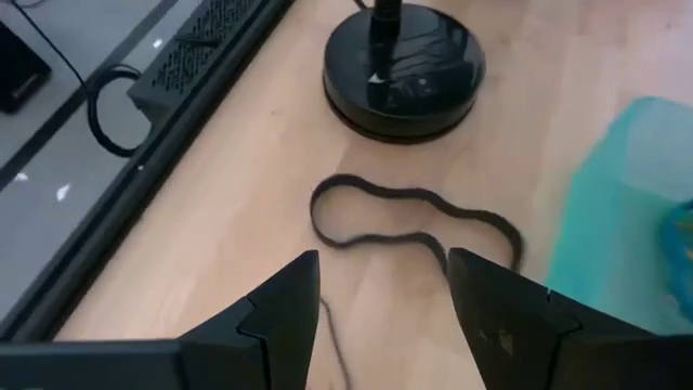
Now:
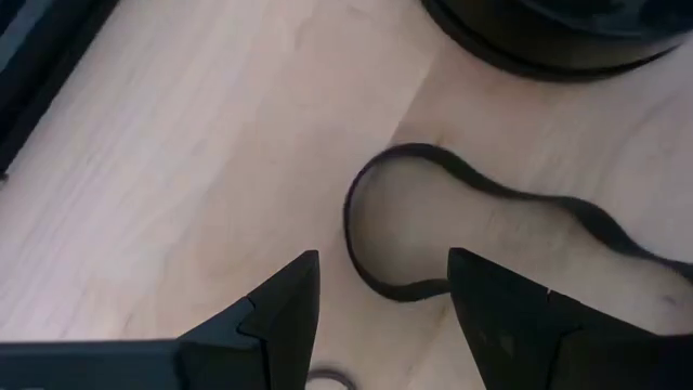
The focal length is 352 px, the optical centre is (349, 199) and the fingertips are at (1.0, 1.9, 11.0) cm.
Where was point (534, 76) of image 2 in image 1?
[398, 142]
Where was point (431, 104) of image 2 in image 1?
[349, 160]
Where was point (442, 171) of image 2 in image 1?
[358, 189]
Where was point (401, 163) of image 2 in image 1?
[337, 188]
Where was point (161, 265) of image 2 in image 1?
[217, 250]
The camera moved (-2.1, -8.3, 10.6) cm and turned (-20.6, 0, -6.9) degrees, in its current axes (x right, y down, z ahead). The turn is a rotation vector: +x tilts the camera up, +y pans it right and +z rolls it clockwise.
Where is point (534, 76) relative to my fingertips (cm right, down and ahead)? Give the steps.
In image 1: (398, 142)
Lens distortion: small
Corrected for the turn = (398, 142) rotated by (20.6, 0, 6.9) degrees = (420, 5)
Disparity in x = 420 - 534 = -114 px
Pixels from centre = 420 - 349 = 71 px
Depth = (focal length · move right - pixels from centre · move ahead) / disparity = (352 · (-2.1) - 71 · 10.6) / (-114) = (-739.2 - 752.6) / (-114) = -1491.8 / (-114) = 13.1 cm
Right of the camera = (x - centre x) · depth / focal length = (534 - 349) · 13.1 / 352 = 6.9 cm
Down from the camera = (y - centre y) · depth / focal length = (76 - 199) · 13.1 / 352 = -4.6 cm
Offset = (right, down, depth) - fingertips = (6.9, -4.6, 13.1) - (1.0, 1.9, 11.0) = (5.9, -6.5, 2.1) cm
Between the fingers? no
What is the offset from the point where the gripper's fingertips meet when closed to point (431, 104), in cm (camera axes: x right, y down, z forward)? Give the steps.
In image 1: (349, 160)
Lens distortion: small
Corrected for the turn = (349, 160) rotated by (20.6, 0, 6.9) degrees = (363, 21)
Disparity in y = 21 - 104 = -83 px
Pixels from centre = 21 - 199 = -178 px
Depth = (focal length · move down - pixels from centre · move ahead) / disparity = (352 · (-8.3) - (-178) · 10.6) / (-83) = (-2921.6 - (-1886.8)) / (-83) = -1034.8 / (-83) = 12.5 cm
Right of the camera = (x - centre x) · depth / focal length = (431 - 349) · 12.5 / 352 = 2.9 cm
Down from the camera = (y - centre y) · depth / focal length = (104 - 199) · 12.5 / 352 = -3.4 cm
Offset = (right, down, depth) - fingertips = (2.9, -3.4, 12.5) - (1.0, 1.9, 11.0) = (1.9, -5.3, 1.5) cm
Between the fingers? no
